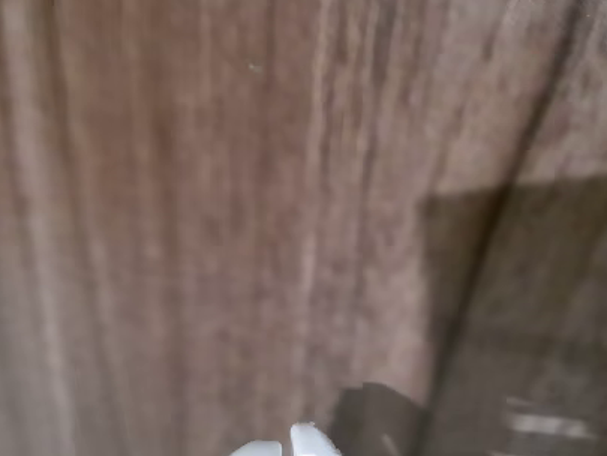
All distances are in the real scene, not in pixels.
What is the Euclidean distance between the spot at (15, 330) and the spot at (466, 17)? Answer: Roughly 19.6 centimetres
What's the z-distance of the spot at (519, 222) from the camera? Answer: Roughly 10.4 centimetres
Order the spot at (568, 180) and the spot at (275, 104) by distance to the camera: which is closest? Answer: The spot at (568, 180)
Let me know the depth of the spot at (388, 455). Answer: Roughly 13.3 centimetres
